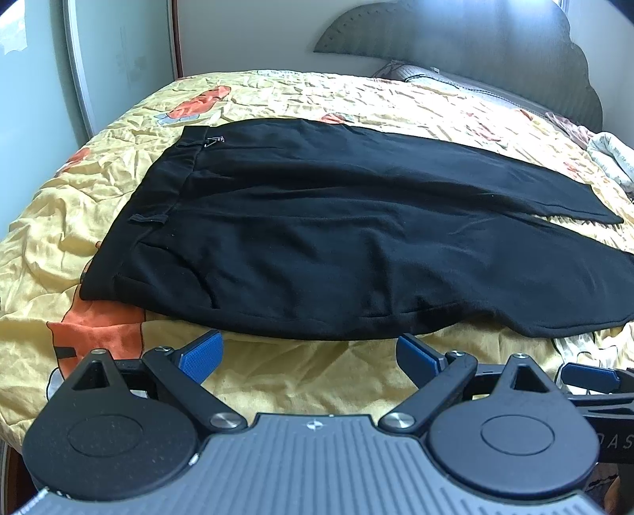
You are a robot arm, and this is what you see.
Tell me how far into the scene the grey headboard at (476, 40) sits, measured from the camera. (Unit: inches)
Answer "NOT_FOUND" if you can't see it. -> It's 40.5 inches away.
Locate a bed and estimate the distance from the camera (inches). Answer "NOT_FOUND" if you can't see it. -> (277, 380), 6.9 inches
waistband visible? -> Yep.
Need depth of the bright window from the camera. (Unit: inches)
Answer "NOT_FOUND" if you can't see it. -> NOT_FOUND
